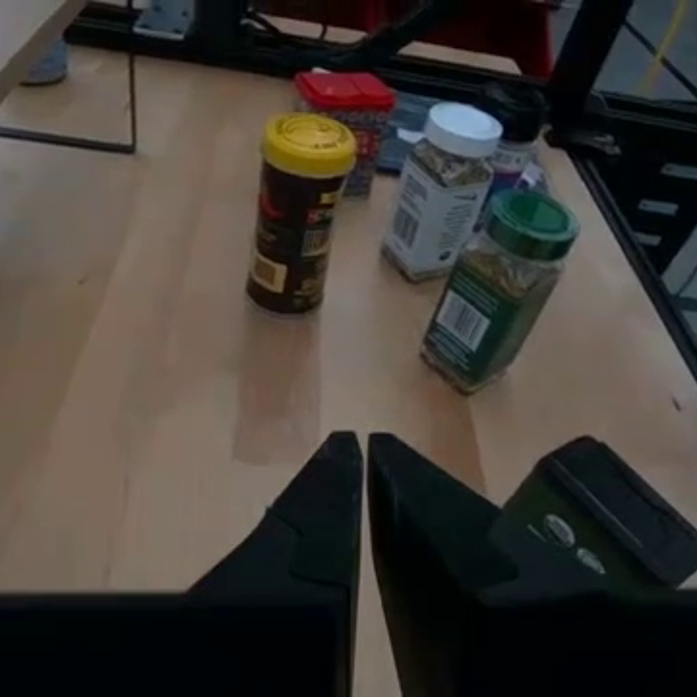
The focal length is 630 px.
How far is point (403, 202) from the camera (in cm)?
40.6
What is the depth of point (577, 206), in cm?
54.4
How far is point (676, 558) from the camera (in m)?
0.208
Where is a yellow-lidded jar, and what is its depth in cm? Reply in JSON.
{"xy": [303, 210], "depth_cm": 33.2}
